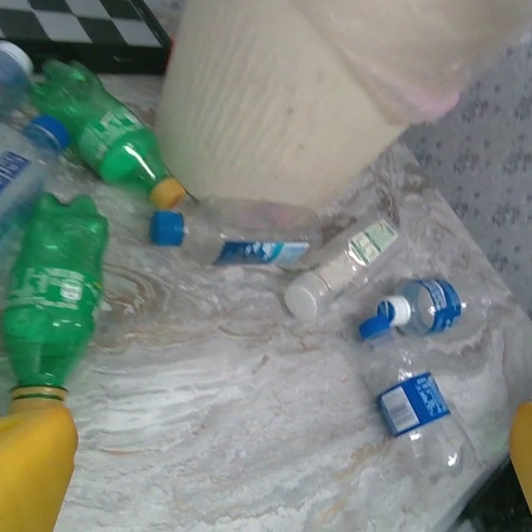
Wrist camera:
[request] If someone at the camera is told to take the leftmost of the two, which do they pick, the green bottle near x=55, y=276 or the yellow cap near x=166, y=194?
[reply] The green bottle
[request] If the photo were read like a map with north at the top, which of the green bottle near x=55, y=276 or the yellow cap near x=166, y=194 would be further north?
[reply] The yellow cap
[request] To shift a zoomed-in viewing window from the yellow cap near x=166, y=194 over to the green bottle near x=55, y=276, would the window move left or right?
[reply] Left
